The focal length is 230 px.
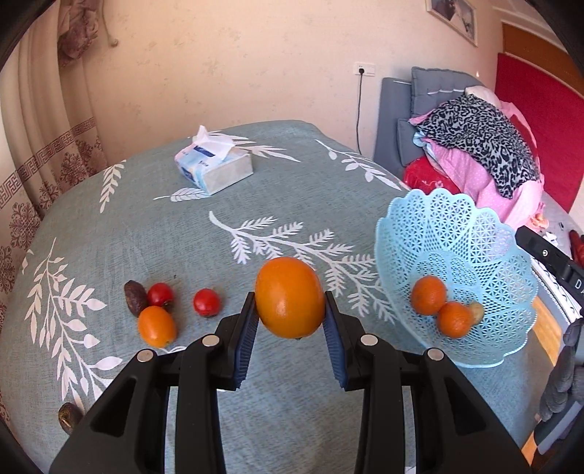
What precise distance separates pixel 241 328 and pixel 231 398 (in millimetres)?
116

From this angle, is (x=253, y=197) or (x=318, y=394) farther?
(x=253, y=197)

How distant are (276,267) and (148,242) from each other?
244 mm

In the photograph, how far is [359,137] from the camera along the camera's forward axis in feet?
4.543

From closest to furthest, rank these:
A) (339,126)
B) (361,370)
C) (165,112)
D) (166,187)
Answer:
(361,370) < (166,187) < (165,112) < (339,126)

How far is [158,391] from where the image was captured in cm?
5.3

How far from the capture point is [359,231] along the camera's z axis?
277 mm

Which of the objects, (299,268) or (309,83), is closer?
(299,268)

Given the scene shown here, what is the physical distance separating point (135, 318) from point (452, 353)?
0.309 m

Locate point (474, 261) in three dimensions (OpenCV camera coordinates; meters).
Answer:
(0.237, 0.027, 0.216)

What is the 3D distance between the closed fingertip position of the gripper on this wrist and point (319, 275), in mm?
107

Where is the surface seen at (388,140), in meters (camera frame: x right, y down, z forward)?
(0.681, -0.692, 1.330)

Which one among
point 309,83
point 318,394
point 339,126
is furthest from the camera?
point 339,126

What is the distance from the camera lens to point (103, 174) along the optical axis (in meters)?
0.377

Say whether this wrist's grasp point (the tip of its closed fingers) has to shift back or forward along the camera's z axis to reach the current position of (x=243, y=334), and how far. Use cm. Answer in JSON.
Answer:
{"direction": "back", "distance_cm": 4.9}

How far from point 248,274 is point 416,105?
1.577 m

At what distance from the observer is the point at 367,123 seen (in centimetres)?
132.9

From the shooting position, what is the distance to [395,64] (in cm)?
107.4

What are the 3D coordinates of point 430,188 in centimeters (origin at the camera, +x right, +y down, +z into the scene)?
(85.0, -31.6, 113.8)

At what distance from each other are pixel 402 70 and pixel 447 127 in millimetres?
560

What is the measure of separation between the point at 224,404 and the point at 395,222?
0.246m

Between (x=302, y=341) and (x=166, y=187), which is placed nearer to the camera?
(x=302, y=341)

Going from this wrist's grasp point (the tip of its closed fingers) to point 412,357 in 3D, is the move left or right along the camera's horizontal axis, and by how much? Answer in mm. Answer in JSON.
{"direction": "right", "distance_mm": 47}

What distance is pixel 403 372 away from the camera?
2.37 inches

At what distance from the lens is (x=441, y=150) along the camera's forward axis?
1031 mm

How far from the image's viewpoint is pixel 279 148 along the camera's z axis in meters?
0.443

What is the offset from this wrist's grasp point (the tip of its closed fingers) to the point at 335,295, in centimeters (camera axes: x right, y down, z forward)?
(4.5, 2.0, 8.4)
